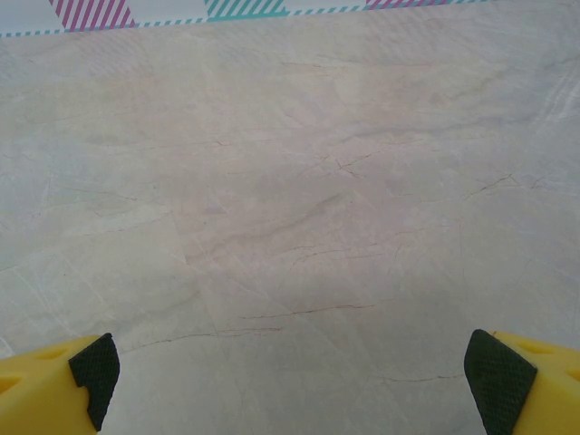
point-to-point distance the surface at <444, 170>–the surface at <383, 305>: 9.9cm
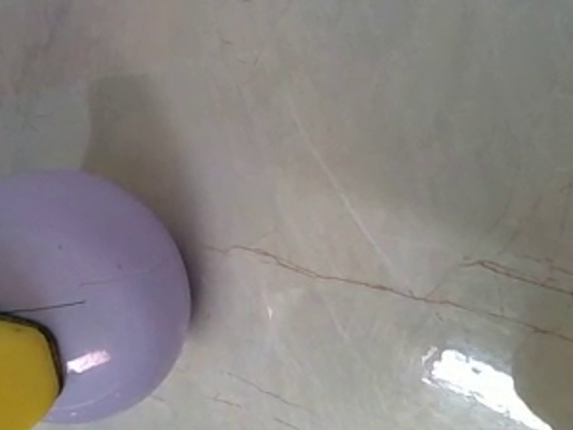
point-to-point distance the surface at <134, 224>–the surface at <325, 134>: 3.9cm
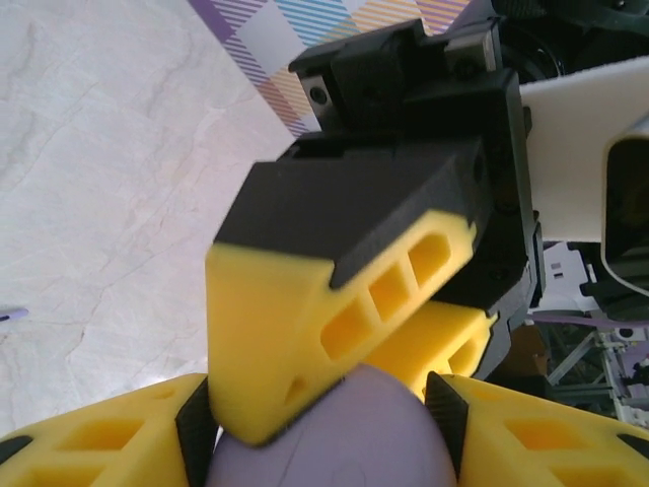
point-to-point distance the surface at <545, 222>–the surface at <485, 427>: 7.5cm
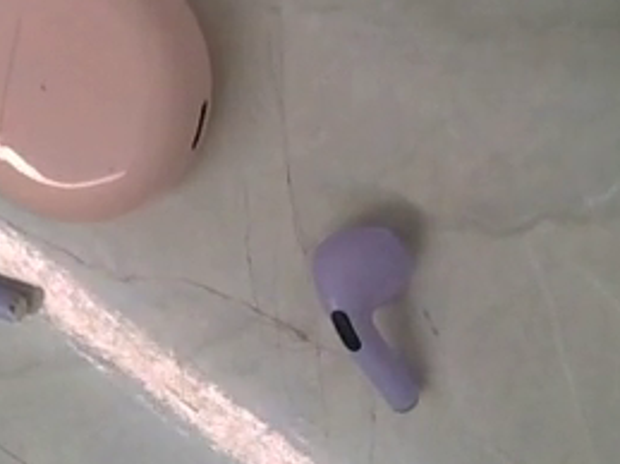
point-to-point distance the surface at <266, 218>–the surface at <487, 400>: 4.9cm
